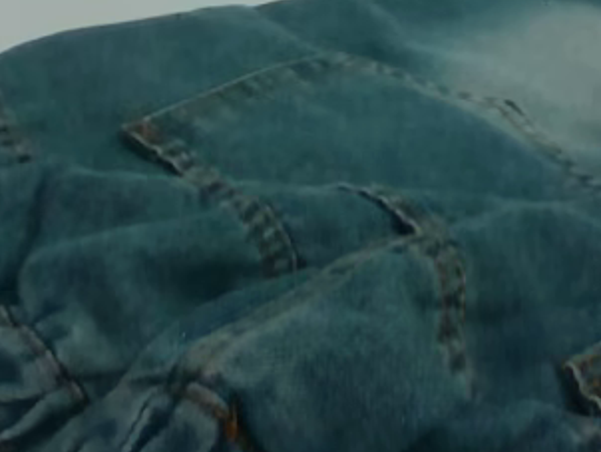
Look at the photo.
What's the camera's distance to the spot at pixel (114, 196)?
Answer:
approx. 0.315 meters
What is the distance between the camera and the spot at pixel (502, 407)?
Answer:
approx. 0.283 meters
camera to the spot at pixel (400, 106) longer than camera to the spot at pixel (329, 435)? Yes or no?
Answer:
yes
